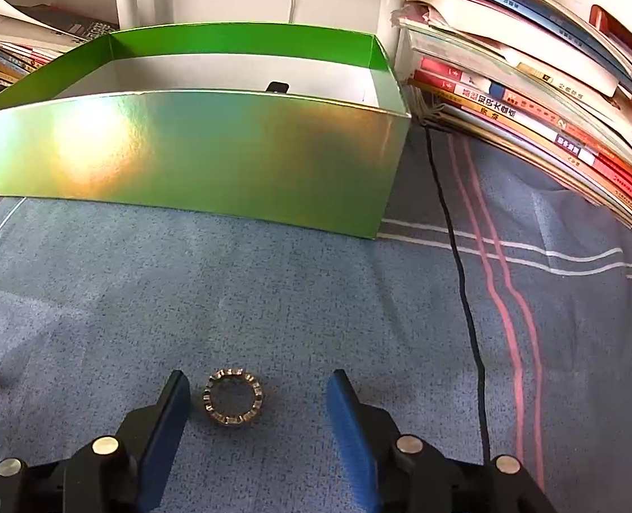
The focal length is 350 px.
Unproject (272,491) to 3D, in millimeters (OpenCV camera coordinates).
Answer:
(-12, 78, 96)

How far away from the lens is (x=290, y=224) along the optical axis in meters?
0.183

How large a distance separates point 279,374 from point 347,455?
5.0 cm

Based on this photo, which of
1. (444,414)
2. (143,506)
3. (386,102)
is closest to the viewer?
(143,506)

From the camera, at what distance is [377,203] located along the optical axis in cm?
16.4

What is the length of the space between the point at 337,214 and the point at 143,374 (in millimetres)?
116

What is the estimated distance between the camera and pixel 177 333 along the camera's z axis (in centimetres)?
13.2

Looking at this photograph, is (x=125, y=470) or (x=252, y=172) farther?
(x=252, y=172)

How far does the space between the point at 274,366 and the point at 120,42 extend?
1.157ft

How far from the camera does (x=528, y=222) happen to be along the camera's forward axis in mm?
218

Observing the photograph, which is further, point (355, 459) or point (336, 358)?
point (336, 358)

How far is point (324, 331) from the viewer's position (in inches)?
5.61

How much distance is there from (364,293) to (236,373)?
0.069 m

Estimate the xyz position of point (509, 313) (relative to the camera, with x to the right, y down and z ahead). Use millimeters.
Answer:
(103, 27, 161)

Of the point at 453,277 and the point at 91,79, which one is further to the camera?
the point at 91,79

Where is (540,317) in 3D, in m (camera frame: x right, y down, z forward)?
(0.126, 0.029, 0.161)

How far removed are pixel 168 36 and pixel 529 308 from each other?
14.52 inches

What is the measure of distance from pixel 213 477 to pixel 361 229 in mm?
133

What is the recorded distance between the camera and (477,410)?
12.4 centimetres

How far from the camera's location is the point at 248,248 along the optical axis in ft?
0.554

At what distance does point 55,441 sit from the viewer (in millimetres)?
89

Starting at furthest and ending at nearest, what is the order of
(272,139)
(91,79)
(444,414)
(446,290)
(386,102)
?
(91,79) > (386,102) > (446,290) > (272,139) > (444,414)

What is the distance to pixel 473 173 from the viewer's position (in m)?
0.248
